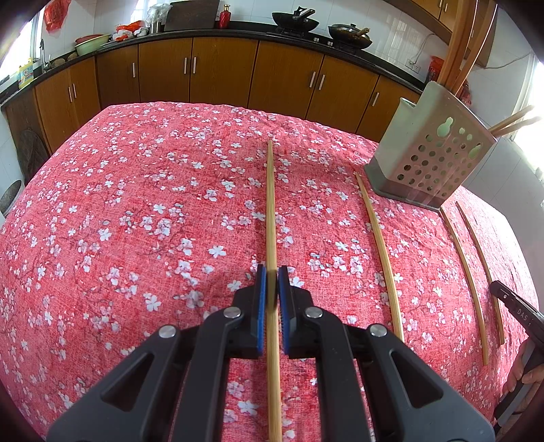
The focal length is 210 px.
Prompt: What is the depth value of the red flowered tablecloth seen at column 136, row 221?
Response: Around 13.3 cm.

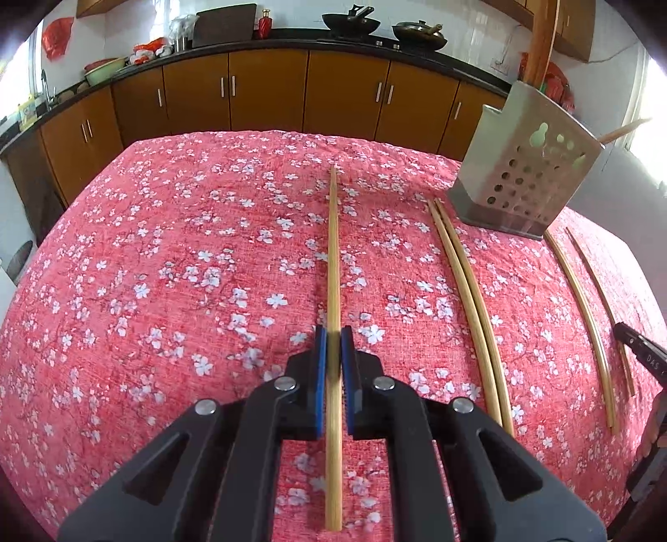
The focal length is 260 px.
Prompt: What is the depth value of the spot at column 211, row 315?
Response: Around 12.8 cm.

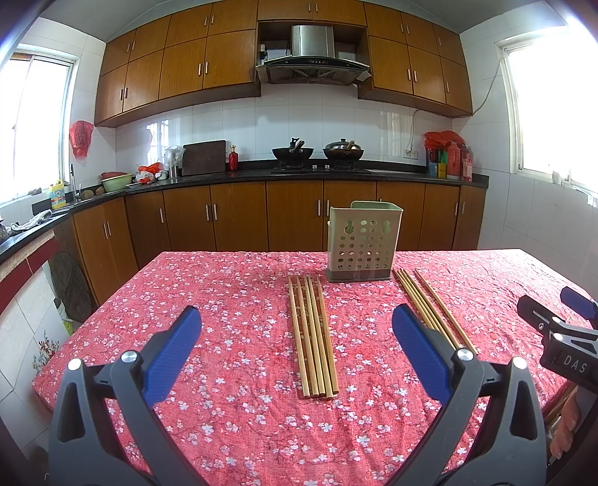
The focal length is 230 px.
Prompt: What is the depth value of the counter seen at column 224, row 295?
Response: Around 38.1 cm.

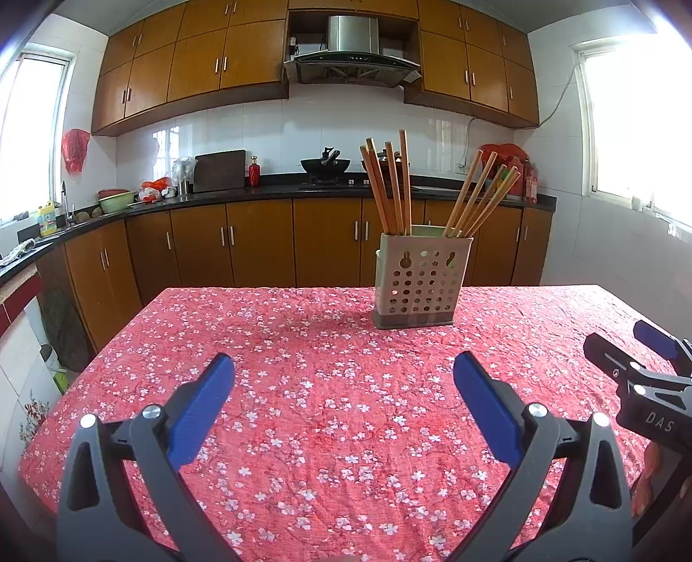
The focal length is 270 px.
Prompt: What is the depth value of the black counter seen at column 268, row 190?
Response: Around 141.1 cm.

